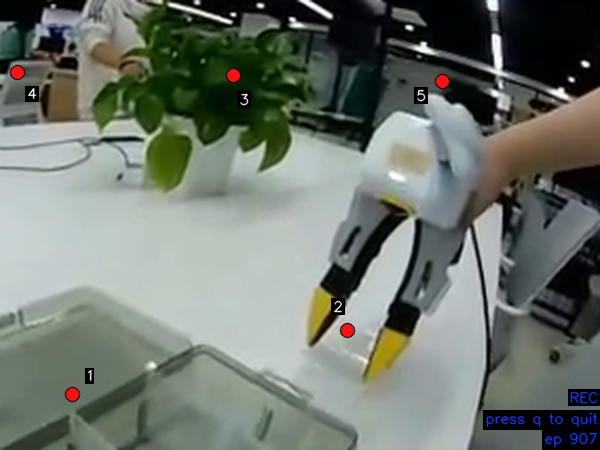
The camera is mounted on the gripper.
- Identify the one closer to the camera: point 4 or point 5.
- Point 4.
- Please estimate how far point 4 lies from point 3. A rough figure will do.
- Roughly 8 ft in a straight line.
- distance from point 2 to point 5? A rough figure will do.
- Roughly 19 ft in a straight line.
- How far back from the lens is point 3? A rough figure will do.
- Point 3 sits about 2 ft away.
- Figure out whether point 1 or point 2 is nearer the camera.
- Point 1 is nearer.
